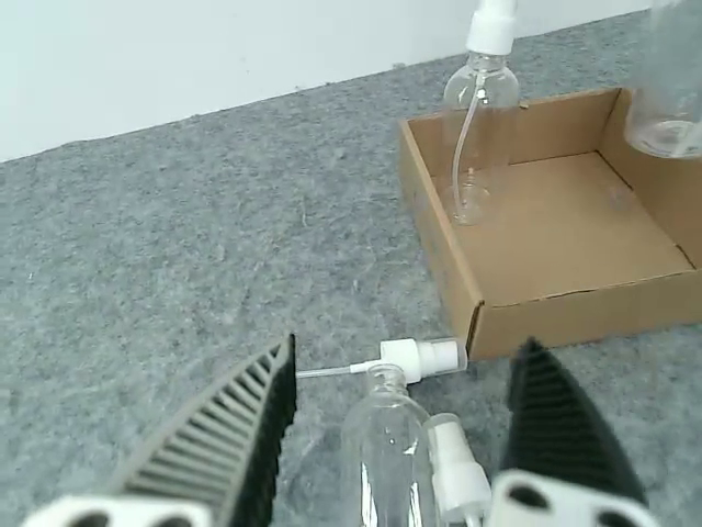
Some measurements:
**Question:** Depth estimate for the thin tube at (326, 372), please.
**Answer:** 28.7 centimetres

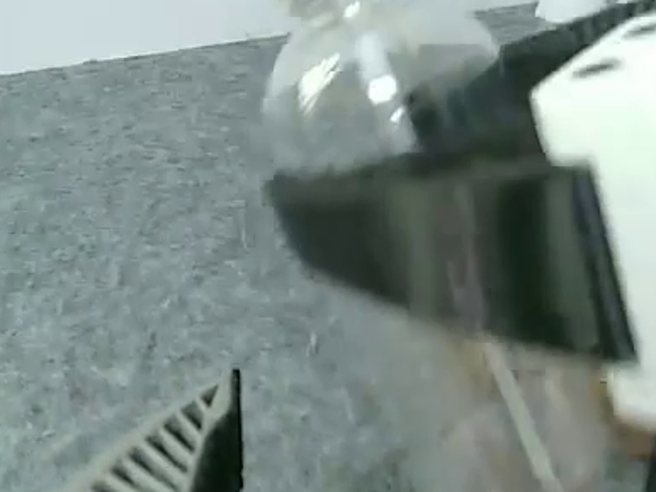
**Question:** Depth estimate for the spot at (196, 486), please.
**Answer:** 9.7 centimetres

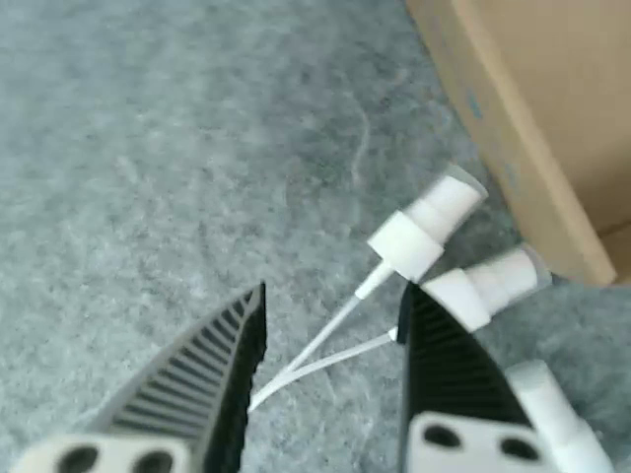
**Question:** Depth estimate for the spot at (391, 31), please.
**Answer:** 19.5 centimetres

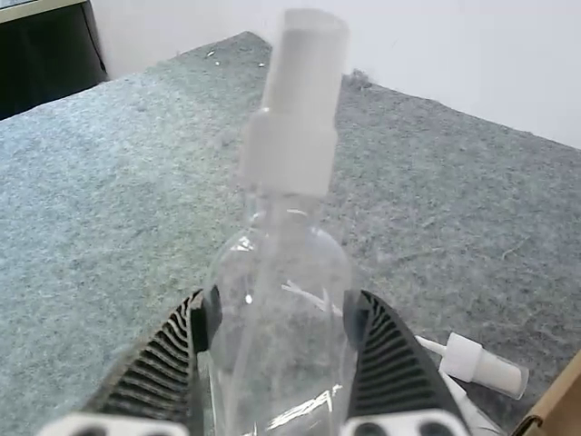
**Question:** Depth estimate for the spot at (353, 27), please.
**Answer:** 50.8 centimetres

